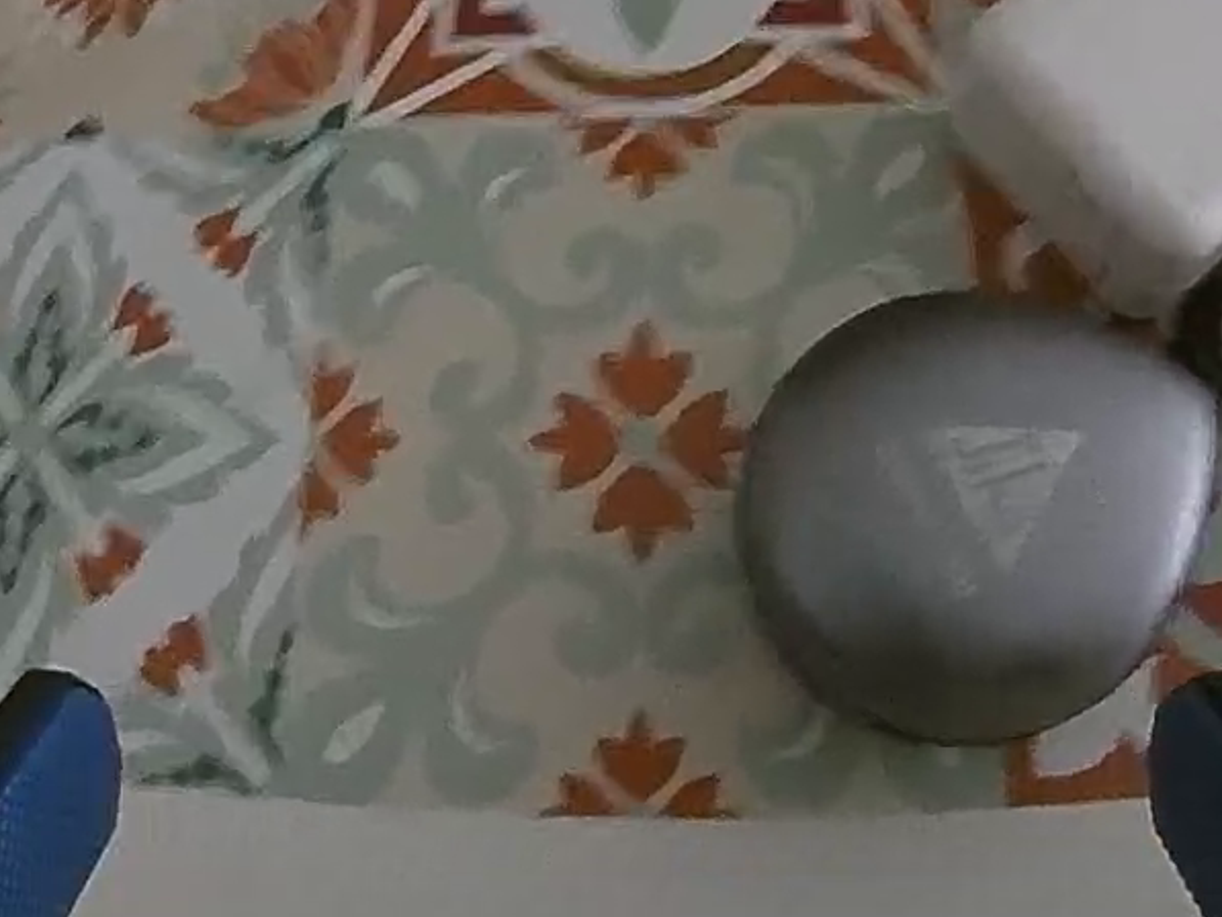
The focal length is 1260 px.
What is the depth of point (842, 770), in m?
0.15
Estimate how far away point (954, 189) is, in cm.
17.9
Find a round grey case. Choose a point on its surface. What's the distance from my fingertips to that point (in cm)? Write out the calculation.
Where the fingertips would meet: at (630, 656), depth ≈ 13.1 cm
Round grey case: at (971, 492), depth ≈ 13.4 cm
Ahead = object depth - fingertip depth = 13.4 - 13.1 = 0.3 cm
Right of the fingertips ≈ 3.7 cm
Down from the fingertips ≈ -1.7 cm
Total distance = √(ahead² + right² + down²) = √(0.3² + 3.7² + (-1.7)²) = 4.1 cm
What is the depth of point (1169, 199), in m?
0.15
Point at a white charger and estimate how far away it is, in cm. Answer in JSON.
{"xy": [1141, 95], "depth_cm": 15.0}
